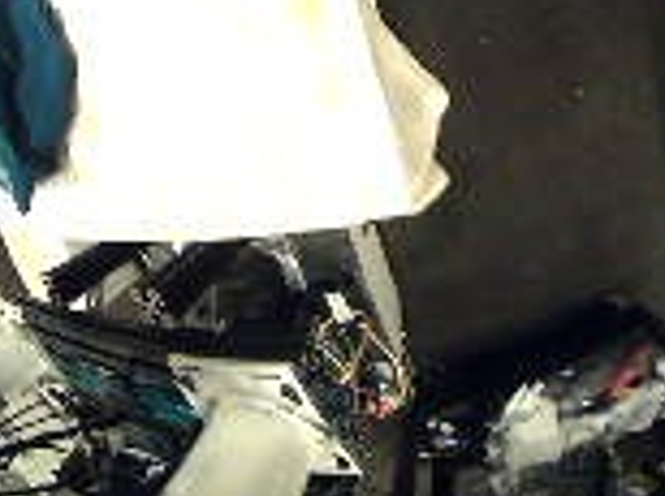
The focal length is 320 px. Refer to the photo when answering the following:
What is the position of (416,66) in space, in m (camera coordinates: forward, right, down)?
(0.526, 0.160, -0.319)

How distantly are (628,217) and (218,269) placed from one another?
1.149m

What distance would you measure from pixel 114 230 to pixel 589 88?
3.548 ft

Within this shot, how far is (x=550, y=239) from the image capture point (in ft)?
3.054

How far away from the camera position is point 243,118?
0.806 feet

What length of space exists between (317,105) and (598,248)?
111.2 centimetres

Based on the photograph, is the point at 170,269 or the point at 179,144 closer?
the point at 179,144

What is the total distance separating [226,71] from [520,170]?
863mm

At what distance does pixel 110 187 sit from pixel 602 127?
111.3cm

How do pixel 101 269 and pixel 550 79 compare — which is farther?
pixel 550 79

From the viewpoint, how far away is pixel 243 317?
809 millimetres

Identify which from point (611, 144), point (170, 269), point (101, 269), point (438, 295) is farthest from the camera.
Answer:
point (438, 295)

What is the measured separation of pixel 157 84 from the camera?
0.248 meters

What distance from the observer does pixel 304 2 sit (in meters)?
0.189

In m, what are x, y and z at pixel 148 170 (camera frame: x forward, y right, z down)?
(0.294, -0.176, -0.058)

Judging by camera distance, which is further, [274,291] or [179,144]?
[274,291]

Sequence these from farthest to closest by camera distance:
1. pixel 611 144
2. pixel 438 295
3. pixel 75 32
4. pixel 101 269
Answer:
pixel 438 295
pixel 611 144
pixel 101 269
pixel 75 32

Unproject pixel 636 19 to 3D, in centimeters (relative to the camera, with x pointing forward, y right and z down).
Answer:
(55.0, 90.8, -50.9)

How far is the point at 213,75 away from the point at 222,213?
0.399 feet

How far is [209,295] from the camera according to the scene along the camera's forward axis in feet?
1.488

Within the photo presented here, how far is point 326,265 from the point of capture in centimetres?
72.8

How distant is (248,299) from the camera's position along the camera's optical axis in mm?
799

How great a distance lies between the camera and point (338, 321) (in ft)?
2.460
